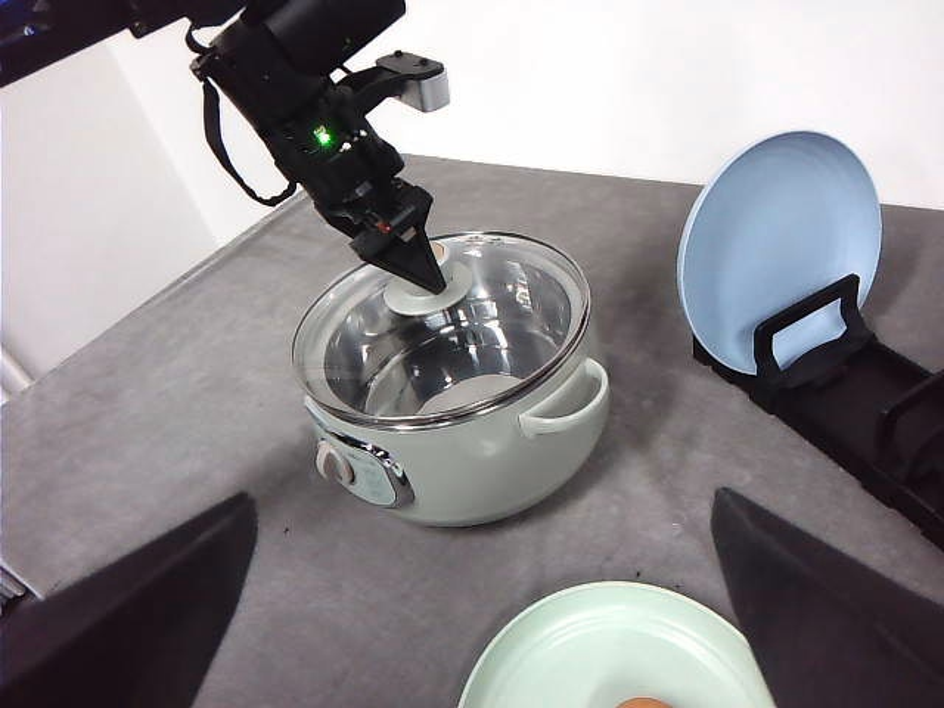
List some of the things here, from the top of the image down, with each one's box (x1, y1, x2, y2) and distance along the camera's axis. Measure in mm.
- light blue plate: [677, 131, 882, 375]; 568 mm
- white electric cooking pot: [292, 232, 609, 525]; 451 mm
- black dish rack: [693, 274, 944, 550]; 530 mm
- light green plate: [459, 583, 774, 708]; 442 mm

